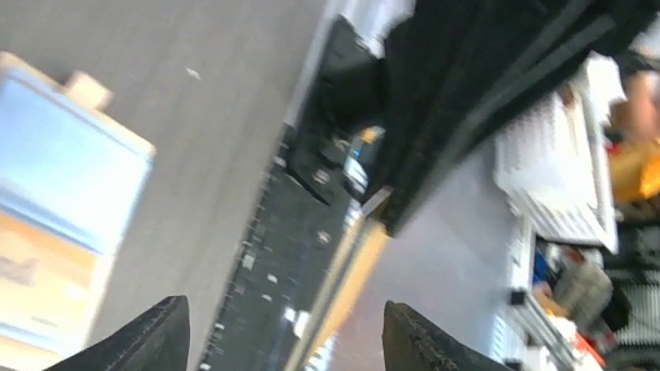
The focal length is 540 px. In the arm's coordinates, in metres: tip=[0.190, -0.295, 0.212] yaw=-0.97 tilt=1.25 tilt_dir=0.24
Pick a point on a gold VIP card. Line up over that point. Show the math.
Gold VIP card: at (3, 272)
Spot straight below the gripper: (10, 330)
Error right in the picture ≈ -0.007 m
Error up in the picture ≈ 0.030 m
Picture right, in the arm's axes = (cos(yaw), sin(yaw)) = (cos(-0.97), sin(-0.97)) = (0.565, -0.825)
Picture up, in the arm's axes = (-sin(yaw), cos(yaw)) = (0.825, 0.565)
Move = error right × picture right + error up × picture up = -0.007 × (0.565, -0.825) + 0.030 × (0.825, 0.565) = (0.021, 0.023) m
New position = tip + move = (0.190, -0.295) + (0.021, 0.023) = (0.211, -0.272) m
Length of the move = √(0.021² + 0.023²) = 0.031 m
Lined up before the move (within 0.02 m)? 0.031 ≥ 0.02, so no
